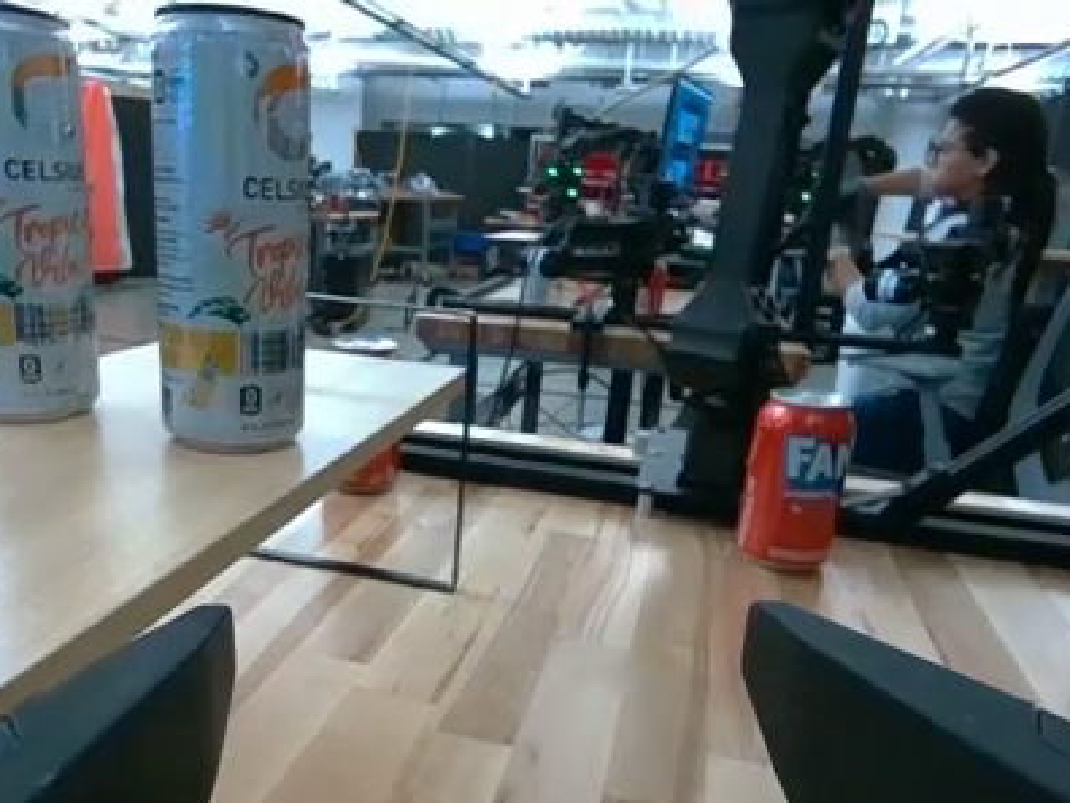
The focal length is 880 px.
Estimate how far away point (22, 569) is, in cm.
23.6
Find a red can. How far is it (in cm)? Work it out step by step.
Position in the image: (801, 447)
Edge pixels: (777, 566), (812, 393)
Span in pixels = √((812 − 777)² + (566 − 393)²) = 177 px
True span ≈ 12.6 cm
Depth = focal length × true span ÷ span in pixels = 880 × 12.6 ÷ 177 = 62.6 cm
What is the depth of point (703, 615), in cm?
56.0
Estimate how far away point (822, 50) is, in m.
0.62
